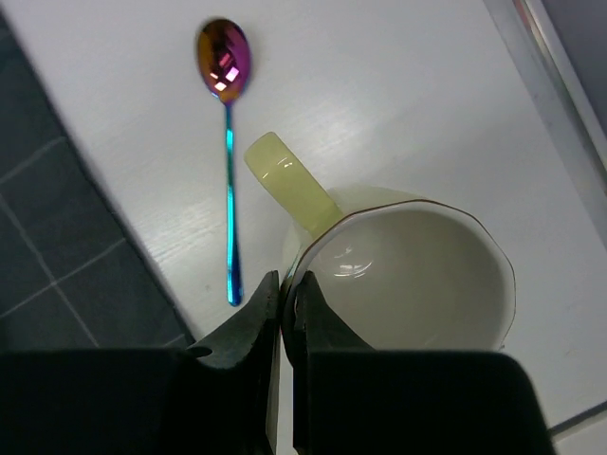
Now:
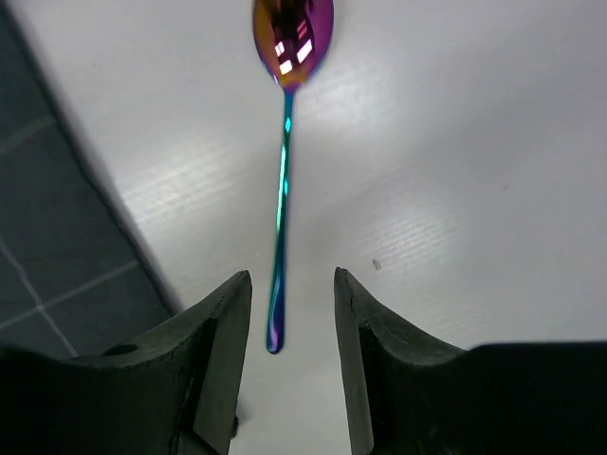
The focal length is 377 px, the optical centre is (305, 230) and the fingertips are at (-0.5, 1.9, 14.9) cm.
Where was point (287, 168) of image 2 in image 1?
[231, 173]
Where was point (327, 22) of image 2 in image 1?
[245, 53]
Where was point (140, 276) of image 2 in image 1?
[128, 249]
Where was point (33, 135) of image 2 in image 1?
[49, 149]
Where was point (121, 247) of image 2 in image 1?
[113, 229]
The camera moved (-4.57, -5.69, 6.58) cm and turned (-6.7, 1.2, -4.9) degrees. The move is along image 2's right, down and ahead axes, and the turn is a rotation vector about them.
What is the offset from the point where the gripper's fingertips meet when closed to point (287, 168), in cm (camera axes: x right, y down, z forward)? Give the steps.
In image 1: (231, 173)
Lens distortion: small
Without the rotation = (231, 173) rotated by (6.7, -1.2, 4.9) degrees = (228, 120)
Shift in x = 228 − 287 = -59 px
Pixels from centre = 228 − 305 = -77 px
Depth = (focal length × move right − pixels from centre × move ahead) / shift = (377 × (-4.57) − (-77) × 6.58) / (-59) = (-1722.89 − (-506.66)) / (-59) = -1216.23 / (-59) = 20.6 cm
Right of the camera = (x − centre x) × depth / focal length = (287 − 305) × 20.6 / 377 = -1.0 cm
Down from the camera = (y − centre y) × depth / focal length = (168 − 230) × 20.6 / 377 = -3.4 cm
From the fingertips = (right, down, depth) − fingertips = (-1.0, -3.4, 20.6) − (-0.5, 1.9, 14.9) = (-0.5, -5.3, 5.7) cm
Is that point where the fingertips would close? no
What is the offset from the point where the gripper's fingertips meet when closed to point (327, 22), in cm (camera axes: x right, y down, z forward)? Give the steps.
In image 1: (245, 53)
Lens distortion: small
Without the rotation = (245, 53) rotated by (6.7, -1.2, 4.9) degrees = (251, -10)
Shift in x = 251 − 327 = -76 px
Pixels from centre = 251 − 305 = -54 px
Depth = (focal length × move right − pixels from centre × move ahead) / shift = (377 × (-4.57) − (-54) × 6.58) / (-76) = (-1722.89 − (-355.32)) / (-76) = -1367.57 / (-76) = 18.0 cm
Right of the camera = (x − centre x) × depth / focal length = (327 − 305) × 18.0 / 377 = 1.1 cm
Down from the camera = (y − centre y) × depth / focal length = (22 − 230) × 18.0 / 377 = -9.9 cm
From the fingertips = (right, down, depth) − fingertips = (1.1, -9.9, 18.0) − (-0.5, 1.9, 14.9) = (1.6, -11.8, 3.1) cm
Is that point where the fingertips would close? no
